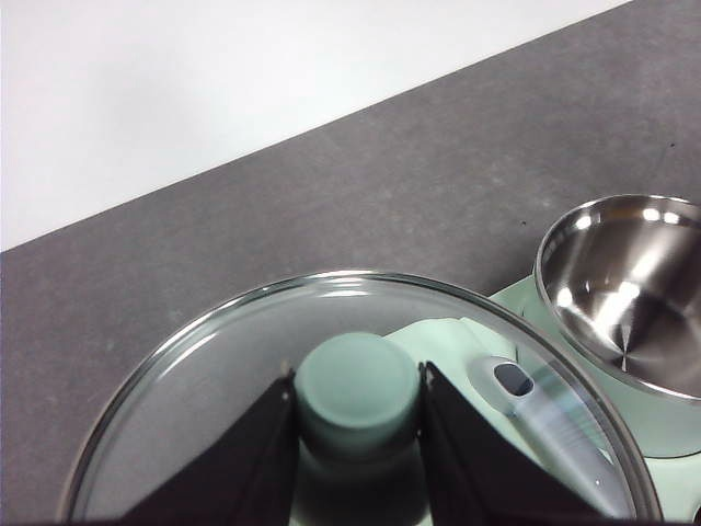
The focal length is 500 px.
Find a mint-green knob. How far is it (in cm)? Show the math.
Position in the image: (356, 384)
Edges: (357, 333), (357, 461)
Size in the image = 461 - 333 = 128 px
Real size ≈ 3.0 cm
Depth = focal length * real size / size in the image = 500 * 3.0 / 128 = 11.7 cm
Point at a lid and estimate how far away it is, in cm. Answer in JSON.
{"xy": [193, 388], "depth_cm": 16.5}
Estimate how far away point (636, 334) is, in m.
0.377
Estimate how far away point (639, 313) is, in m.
0.378
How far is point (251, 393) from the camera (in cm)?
16.7
